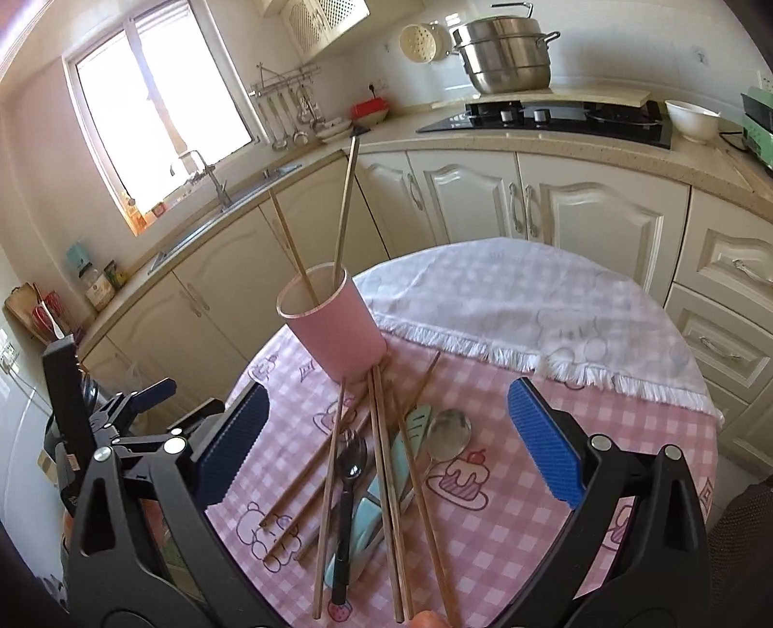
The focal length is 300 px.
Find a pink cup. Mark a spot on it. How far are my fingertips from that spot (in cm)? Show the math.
Where the fingertips would meet: at (391, 380), depth ≈ 12.9 cm
Pink cup: at (339, 332), depth ≈ 28.0 cm
Ahead = object depth - fingertip depth = 28.0 - 12.9 = 15.1 cm
Right of the fingertips ≈ -4.9 cm
Down from the fingertips ≈ -0.3 cm
Straight-line distance = sqrt(ahead^2 + right^2 + down^2) = sqrt(15.1^2 + (-4.9)^2 + (-0.3)^2) = 15.9 cm
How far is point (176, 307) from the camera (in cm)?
95.7
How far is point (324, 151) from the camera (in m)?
1.256
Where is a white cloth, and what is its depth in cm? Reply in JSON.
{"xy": [522, 306], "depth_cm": 31.3}
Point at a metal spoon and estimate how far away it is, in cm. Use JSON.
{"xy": [302, 138], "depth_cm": 151.0}
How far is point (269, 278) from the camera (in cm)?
117.6
